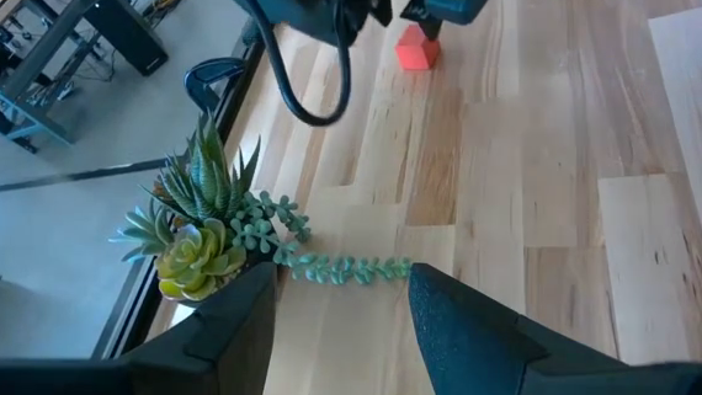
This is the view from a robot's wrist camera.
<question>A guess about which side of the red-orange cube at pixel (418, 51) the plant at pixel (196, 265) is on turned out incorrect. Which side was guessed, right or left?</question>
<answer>right</answer>
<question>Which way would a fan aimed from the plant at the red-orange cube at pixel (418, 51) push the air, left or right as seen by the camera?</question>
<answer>right</answer>
